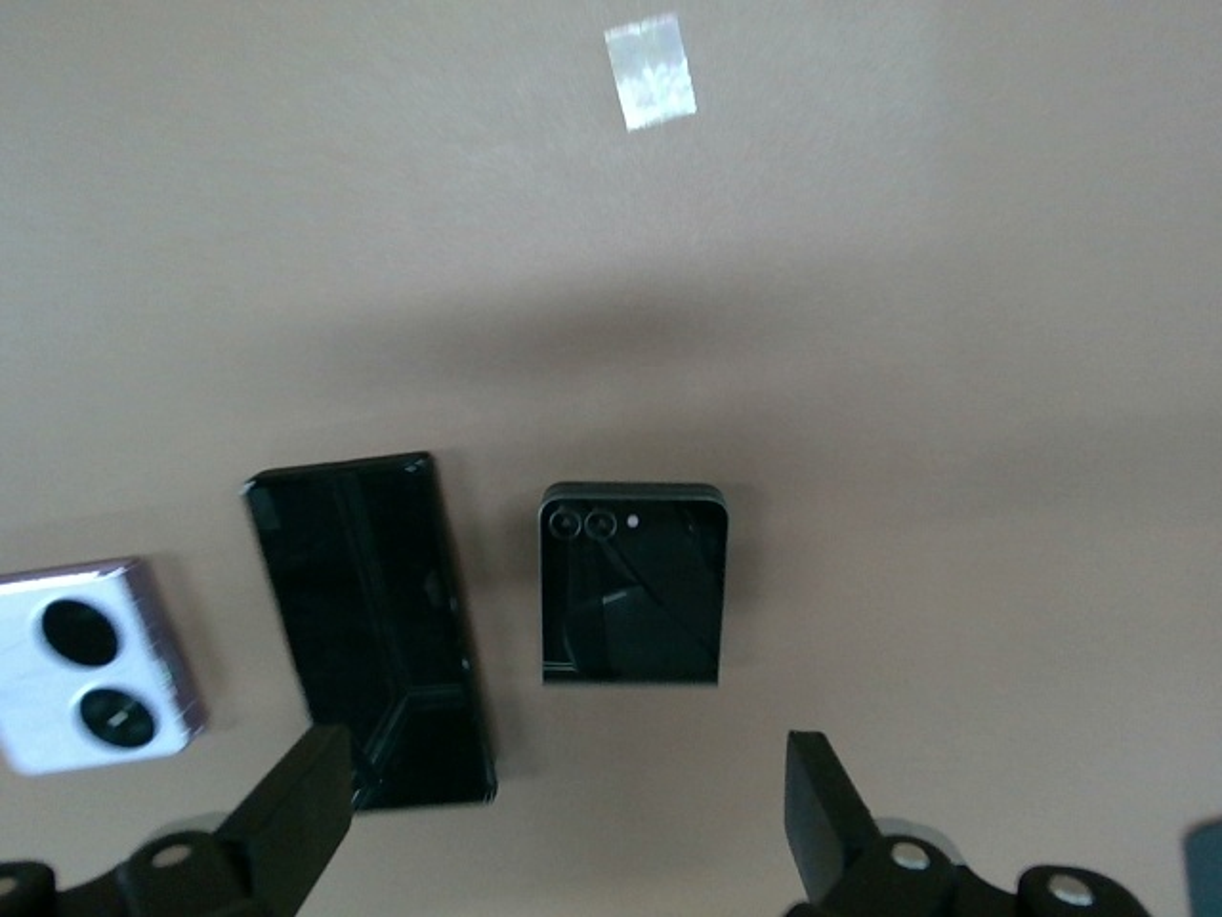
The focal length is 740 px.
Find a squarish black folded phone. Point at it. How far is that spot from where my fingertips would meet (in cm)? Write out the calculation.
Where the fingertips would meet: pixel (570, 746), depth ≈ 16.4 cm
Squarish black folded phone: pixel (634, 583), depth ≈ 28.2 cm
Ahead = object depth − fingertip depth = 28.2 − 16.4 = 11.8 cm
Right of the fingertips ≈ 1.7 cm
Down from the fingertips ≈ -1.8 cm
Distance = √(ahead² + right² + down²) = √(11.8² + 1.7² + (-1.8)²) = 12.1 cm
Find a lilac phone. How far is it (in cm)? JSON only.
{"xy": [92, 658], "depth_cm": 29.1}
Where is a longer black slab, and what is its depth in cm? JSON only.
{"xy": [369, 625], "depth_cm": 29.4}
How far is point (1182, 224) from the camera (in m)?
0.257
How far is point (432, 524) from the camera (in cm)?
28.1
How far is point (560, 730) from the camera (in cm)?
32.2
